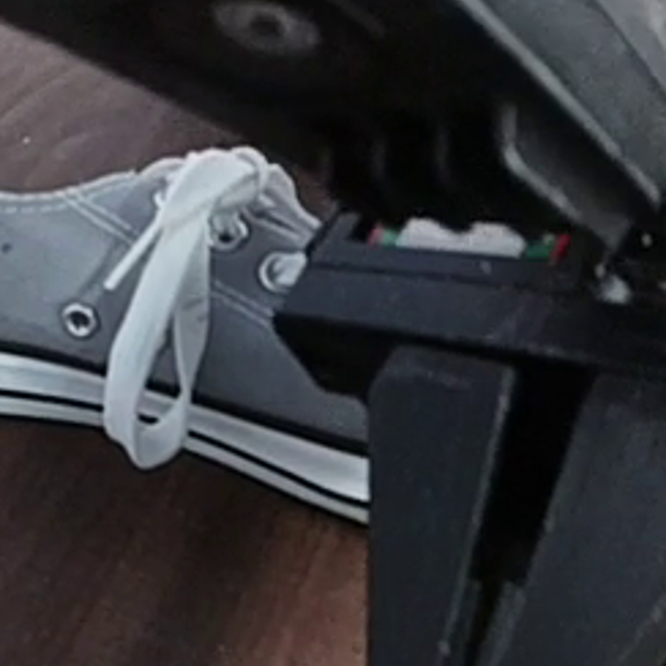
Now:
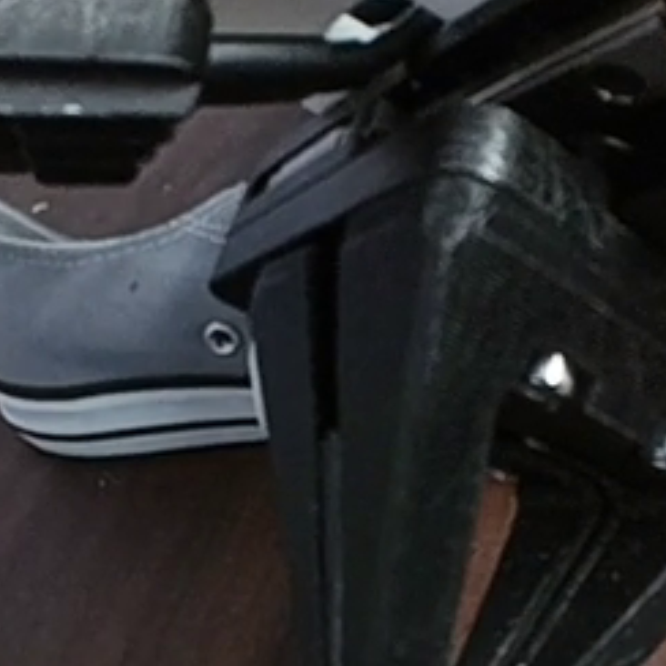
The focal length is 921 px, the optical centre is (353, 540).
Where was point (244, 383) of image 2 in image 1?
[94, 368]
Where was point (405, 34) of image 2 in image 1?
moved
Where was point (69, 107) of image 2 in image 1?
moved
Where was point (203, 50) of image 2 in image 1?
moved
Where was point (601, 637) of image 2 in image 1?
moved
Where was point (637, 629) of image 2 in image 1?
moved
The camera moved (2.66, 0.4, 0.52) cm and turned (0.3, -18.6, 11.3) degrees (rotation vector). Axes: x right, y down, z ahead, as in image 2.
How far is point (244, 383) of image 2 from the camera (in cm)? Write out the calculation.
In image 1: (94, 368)
Lens distortion: too large to triangulate
Depth by eye ≈ 22.7 cm
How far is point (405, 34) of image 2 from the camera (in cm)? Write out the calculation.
In image 1: it moved, so can't triangulate
Depth by eye ≈ 10.0 cm
